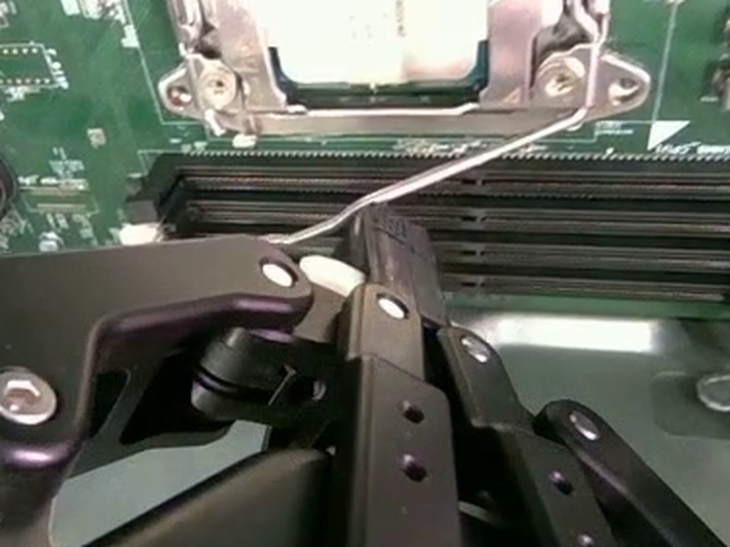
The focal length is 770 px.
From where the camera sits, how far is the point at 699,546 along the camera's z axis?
0.336 feet

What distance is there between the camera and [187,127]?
18.0cm

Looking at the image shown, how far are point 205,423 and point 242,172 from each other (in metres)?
0.081

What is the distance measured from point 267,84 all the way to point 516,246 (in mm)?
69

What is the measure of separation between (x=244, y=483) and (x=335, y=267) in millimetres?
58

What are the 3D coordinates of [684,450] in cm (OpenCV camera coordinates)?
(7.0, 3.9, 17.3)

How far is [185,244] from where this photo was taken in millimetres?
110

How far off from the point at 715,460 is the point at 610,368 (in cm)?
3.2

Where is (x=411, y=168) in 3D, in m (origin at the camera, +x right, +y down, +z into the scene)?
(0.010, -0.023, 0.175)

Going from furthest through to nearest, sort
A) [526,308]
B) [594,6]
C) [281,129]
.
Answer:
1. [526,308]
2. [281,129]
3. [594,6]

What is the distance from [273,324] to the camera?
0.367 feet

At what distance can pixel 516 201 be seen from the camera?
6.94 inches

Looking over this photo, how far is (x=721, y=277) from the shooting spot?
17.8 cm

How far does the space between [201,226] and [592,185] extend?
94 millimetres

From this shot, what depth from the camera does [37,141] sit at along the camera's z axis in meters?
0.190

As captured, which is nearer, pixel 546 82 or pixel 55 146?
pixel 546 82

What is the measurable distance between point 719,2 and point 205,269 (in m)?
0.103

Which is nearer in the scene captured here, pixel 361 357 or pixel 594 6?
pixel 361 357

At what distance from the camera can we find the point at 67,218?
207 mm

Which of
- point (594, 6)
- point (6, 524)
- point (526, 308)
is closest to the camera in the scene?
point (6, 524)

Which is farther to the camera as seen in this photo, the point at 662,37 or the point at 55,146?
the point at 55,146

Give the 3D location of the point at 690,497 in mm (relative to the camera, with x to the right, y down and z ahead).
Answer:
(68, 47, 164)

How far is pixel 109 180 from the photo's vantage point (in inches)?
7.67
